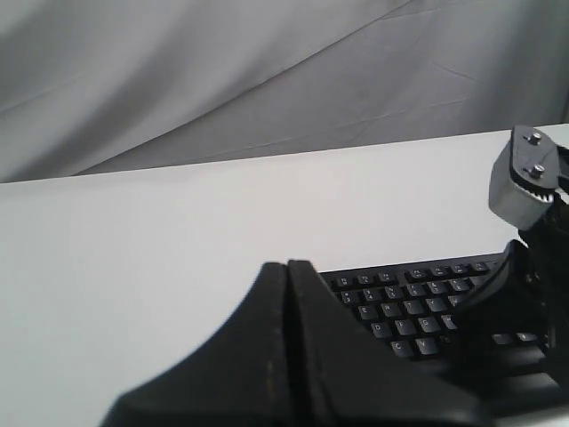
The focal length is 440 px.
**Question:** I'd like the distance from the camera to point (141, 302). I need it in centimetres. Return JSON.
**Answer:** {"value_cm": 40.3}

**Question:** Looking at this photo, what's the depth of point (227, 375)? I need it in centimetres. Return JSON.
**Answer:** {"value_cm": 6.2}

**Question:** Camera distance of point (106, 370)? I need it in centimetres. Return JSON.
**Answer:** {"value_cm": 34.0}

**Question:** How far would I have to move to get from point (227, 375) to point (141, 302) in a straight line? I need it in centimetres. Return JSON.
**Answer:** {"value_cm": 36.9}

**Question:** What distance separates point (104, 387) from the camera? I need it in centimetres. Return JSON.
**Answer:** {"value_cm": 32.8}

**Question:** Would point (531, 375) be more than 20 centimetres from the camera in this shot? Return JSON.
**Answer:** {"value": true}

